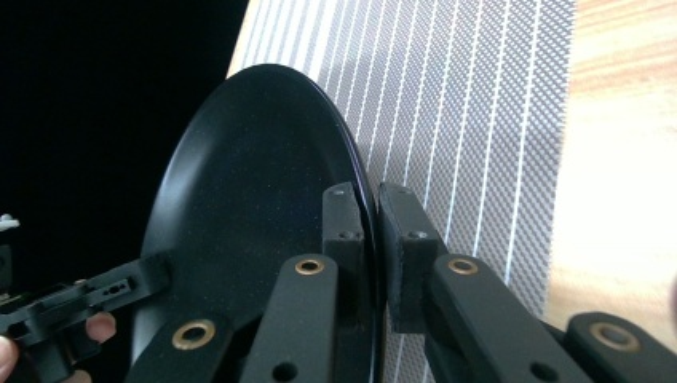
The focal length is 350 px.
[INFO] the spot at (77, 321) camera distance: 19.8 cm
[INFO] nearest pick (the spot at (90, 294), the spot at (588, 29)): The spot at (588, 29)
[INFO] real distance the spot at (90, 294) to the spot at (214, 275): 7.5 cm
[INFO] further back: the spot at (355, 280) or the spot at (19, 359): The spot at (19, 359)
[INFO] the spot at (399, 29) distance from viewpoint: 19.3 cm
[INFO] Euclidean the spot at (19, 359)–the spot at (399, 29): 27.6 cm
[INFO] estimated depth of the spot at (214, 275): 20.4 cm
